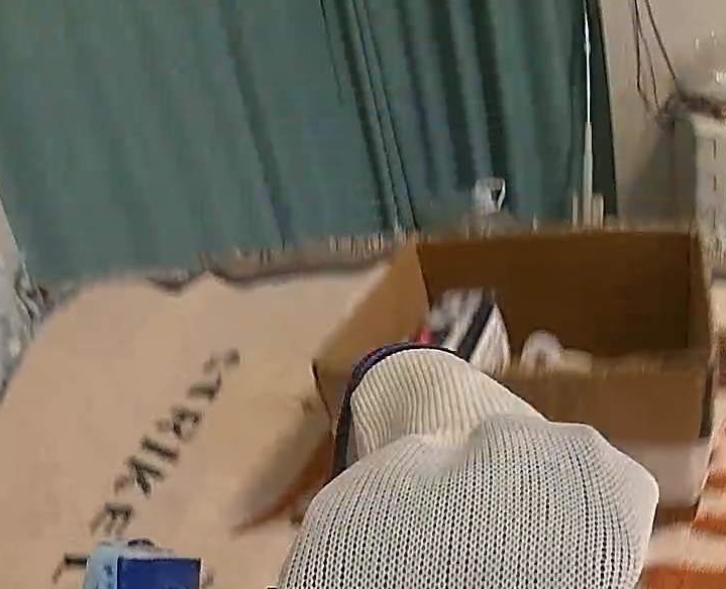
Looking at this photo, is the box at pixel (582, 330) farther from the camera than the white knitted glove at pixel (461, 585)?
Answer: yes
what is distance of pixel (21, 216) to the camera
(in millimetres) No need to be exact.
Answer: 1047 mm
Depth of pixel (172, 194) from the viewer, in millimetres? No need to be exact.
Answer: 1422 mm
Range to pixel (568, 49), in millimetres? No need to be exact.
Answer: 2028 mm
Is pixel (721, 554) less than 470 mm away from where the picture was taken?
Answer: yes
How do pixel (597, 24) and pixel (32, 475) compare, which is closer to the camera?
Answer: pixel (32, 475)
How far is the box at pixel (582, 330) away from the white knitted glove at pixel (461, 585), in millimetres? No need to be exact.
Answer: 400 mm
Distance from camera to pixel (381, 128): does it exceed 4600 mm?
Answer: no
